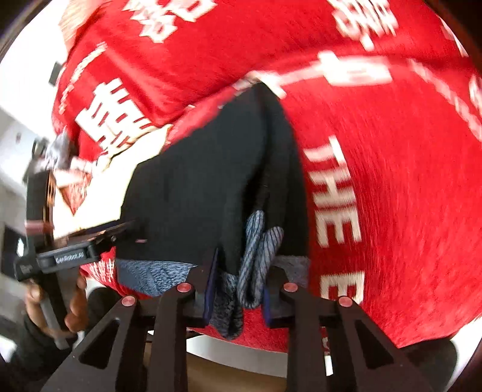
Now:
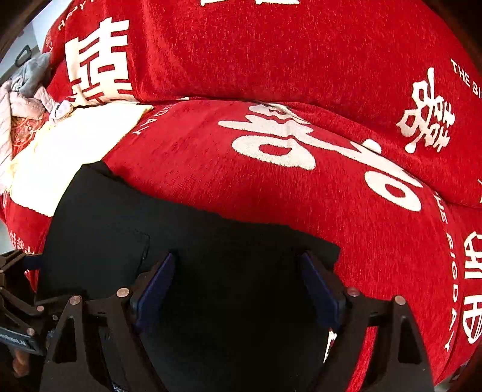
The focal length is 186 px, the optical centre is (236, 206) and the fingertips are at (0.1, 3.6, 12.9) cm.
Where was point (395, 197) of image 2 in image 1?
[360, 81]
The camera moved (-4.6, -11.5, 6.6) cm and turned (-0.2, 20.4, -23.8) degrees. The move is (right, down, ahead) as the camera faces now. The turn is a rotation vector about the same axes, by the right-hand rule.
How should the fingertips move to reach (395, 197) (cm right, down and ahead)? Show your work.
Same point in image 1: (360, 81)
Lens distortion: too large to triangulate
Estimated depth ≈ 19.2 cm
Right of the camera ≈ 22.6 cm
Down from the camera ≈ -1.2 cm
Offset = (right, down, depth) − fingertips = (22.6, -1.2, 19.2) − (0.1, 3.6, 12.9) = (22.5, -4.8, 6.3) cm
Would the fingertips close on that exact spot? no
